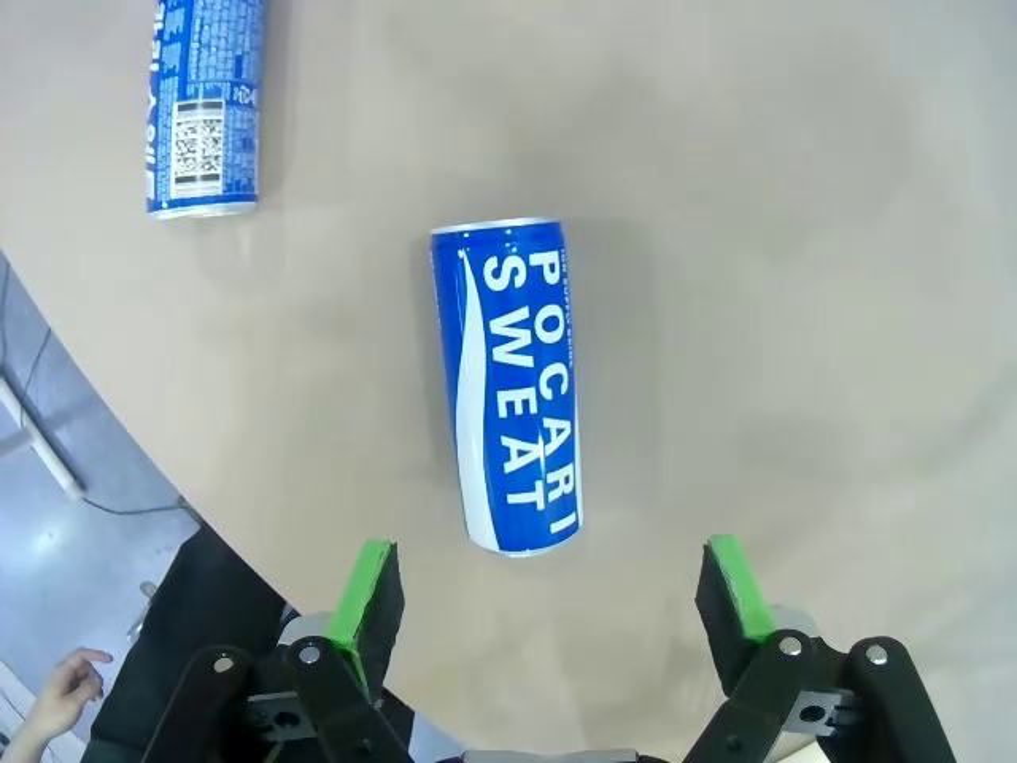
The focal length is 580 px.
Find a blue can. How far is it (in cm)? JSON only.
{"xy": [499, 271], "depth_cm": 19.6}
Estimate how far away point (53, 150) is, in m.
0.245
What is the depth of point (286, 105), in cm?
23.2
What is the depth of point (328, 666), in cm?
8.8
